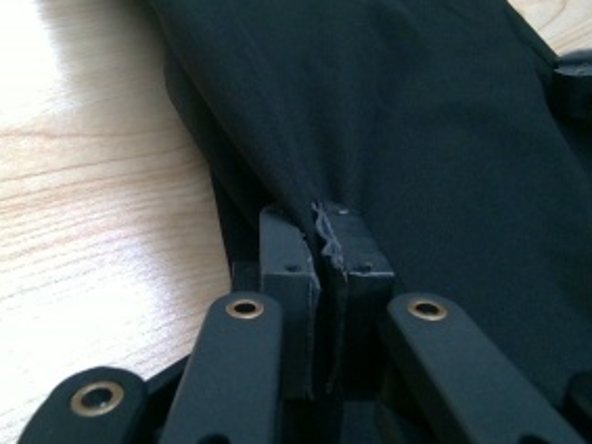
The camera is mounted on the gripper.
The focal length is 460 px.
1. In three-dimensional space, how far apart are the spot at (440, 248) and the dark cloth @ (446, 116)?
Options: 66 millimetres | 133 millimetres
66 millimetres
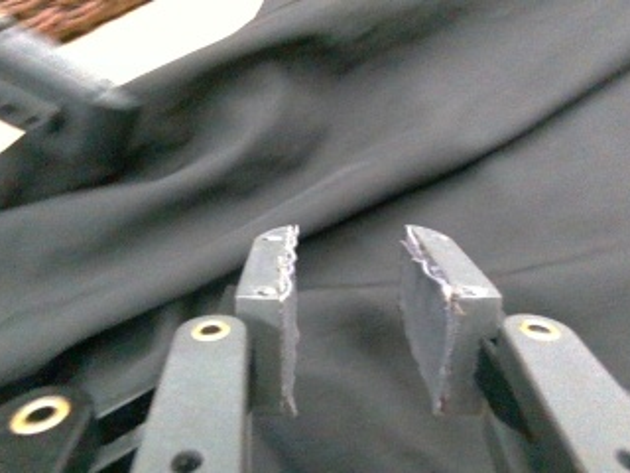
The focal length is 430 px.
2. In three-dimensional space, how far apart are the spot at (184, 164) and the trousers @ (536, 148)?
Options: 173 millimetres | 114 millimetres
173 millimetres
